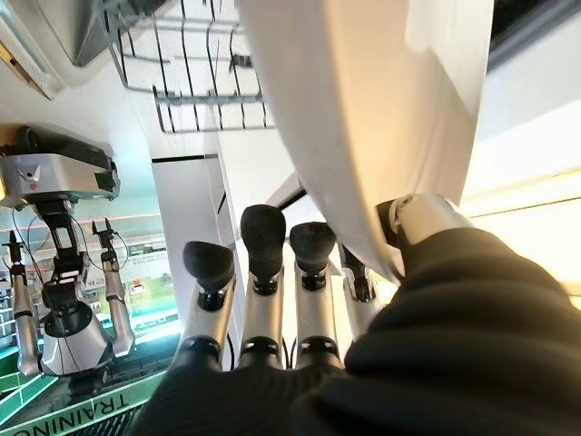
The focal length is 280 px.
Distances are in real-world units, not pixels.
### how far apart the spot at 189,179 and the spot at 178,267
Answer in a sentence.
Measured in 3D, the distance from the spot at 189,179 to the spot at 178,267 is 0.55 m.

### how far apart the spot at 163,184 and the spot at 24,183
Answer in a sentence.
Measured in 3D, the distance from the spot at 163,184 to the spot at 24,183 is 0.64 m.

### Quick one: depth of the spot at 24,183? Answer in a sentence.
The spot at 24,183 has a depth from the camera of 1.14 m.

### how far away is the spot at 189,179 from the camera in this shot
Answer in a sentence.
Seen from the camera, the spot at 189,179 lies at a depth of 1.73 m.

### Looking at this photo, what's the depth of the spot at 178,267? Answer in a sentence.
The spot at 178,267 lies at roughly 1.65 m from the camera.

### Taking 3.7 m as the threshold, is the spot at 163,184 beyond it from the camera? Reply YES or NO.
NO

